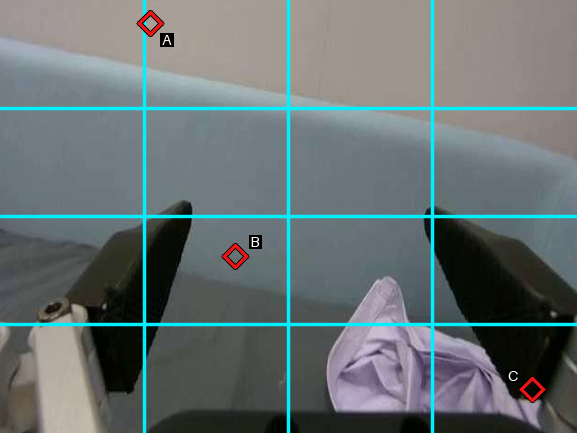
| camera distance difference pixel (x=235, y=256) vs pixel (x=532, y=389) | 711 millimetres |
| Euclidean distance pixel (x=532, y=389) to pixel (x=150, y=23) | 949 millimetres |
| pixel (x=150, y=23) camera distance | 806 millimetres |
